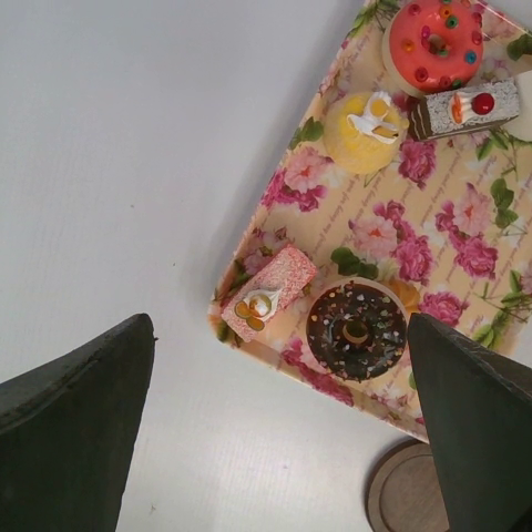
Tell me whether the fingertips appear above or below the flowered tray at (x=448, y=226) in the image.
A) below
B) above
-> A
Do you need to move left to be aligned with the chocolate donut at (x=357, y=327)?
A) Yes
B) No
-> B
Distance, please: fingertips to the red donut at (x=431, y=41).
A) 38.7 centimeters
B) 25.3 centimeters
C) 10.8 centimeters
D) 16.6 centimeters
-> B
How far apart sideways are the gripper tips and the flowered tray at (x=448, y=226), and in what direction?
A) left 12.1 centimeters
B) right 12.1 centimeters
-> B
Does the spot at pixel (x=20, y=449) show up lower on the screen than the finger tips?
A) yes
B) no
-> A
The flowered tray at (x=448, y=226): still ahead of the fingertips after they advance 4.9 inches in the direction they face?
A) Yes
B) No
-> A
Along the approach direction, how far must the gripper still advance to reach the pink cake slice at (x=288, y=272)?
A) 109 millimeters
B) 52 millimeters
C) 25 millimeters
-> A
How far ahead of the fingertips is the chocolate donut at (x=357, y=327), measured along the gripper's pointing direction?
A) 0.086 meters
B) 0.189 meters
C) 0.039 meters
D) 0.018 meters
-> A
